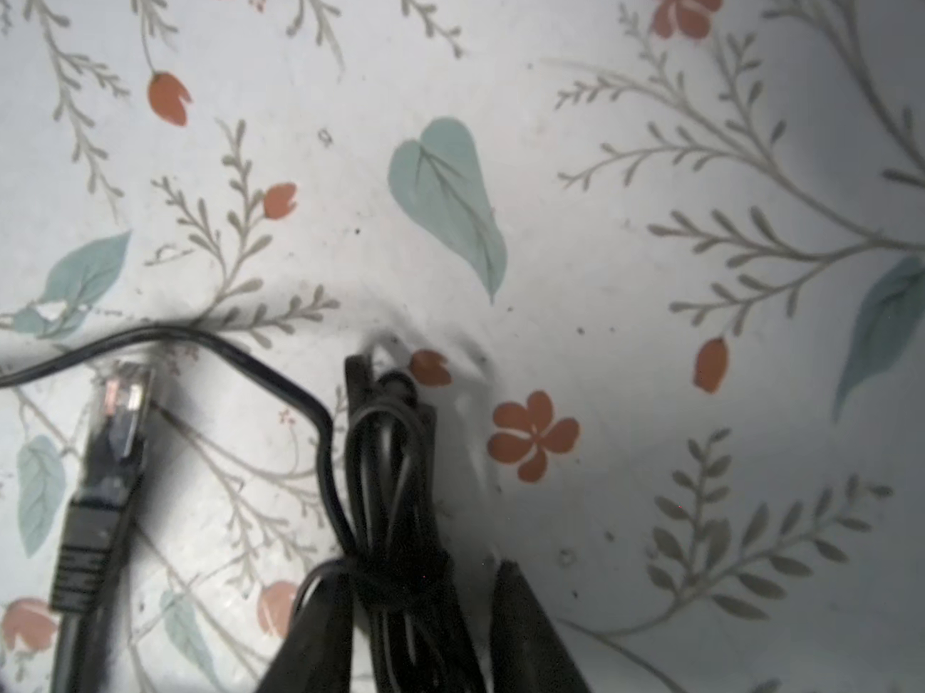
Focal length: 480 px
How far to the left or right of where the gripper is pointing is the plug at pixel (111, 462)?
61 mm left.
